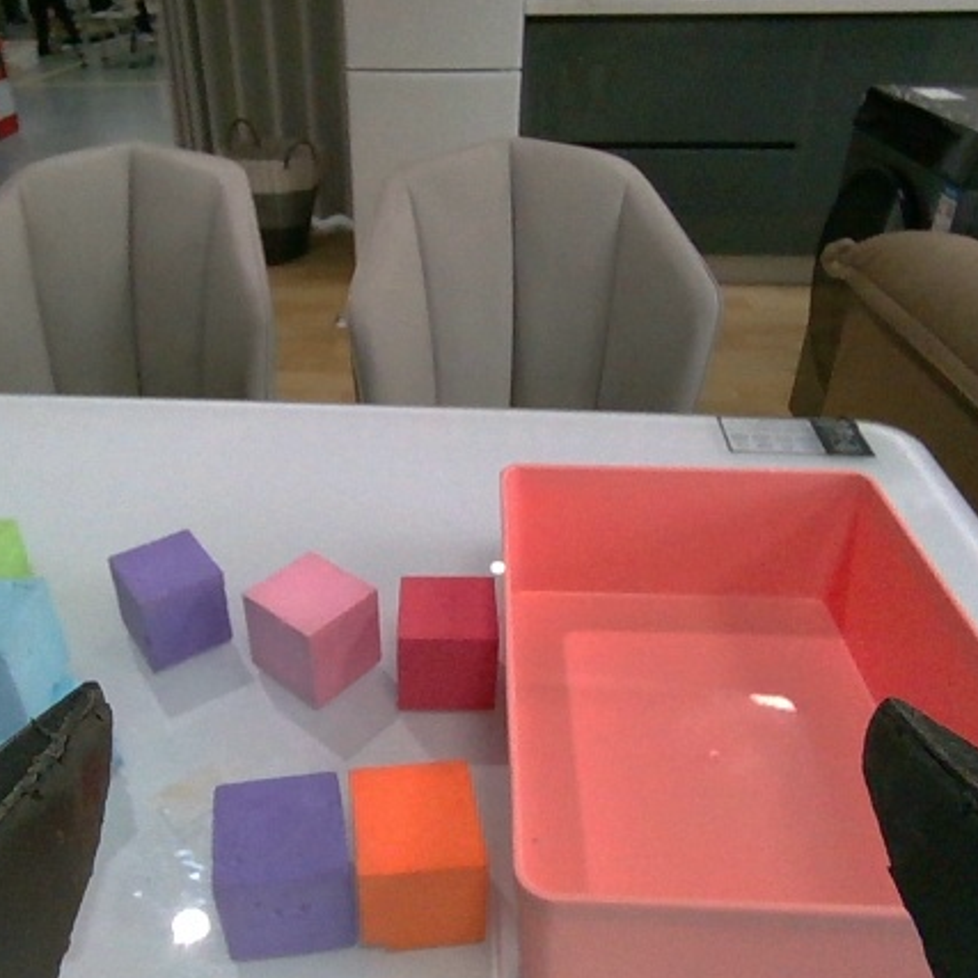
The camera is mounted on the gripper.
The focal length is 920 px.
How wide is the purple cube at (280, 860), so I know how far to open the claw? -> 6 cm
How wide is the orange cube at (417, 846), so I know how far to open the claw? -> 6 cm
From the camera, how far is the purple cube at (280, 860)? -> 40 cm
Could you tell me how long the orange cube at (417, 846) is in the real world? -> 8 cm
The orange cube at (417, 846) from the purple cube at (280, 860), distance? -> 6 cm
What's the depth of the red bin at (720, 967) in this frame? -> 37 cm
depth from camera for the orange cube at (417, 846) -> 41 cm
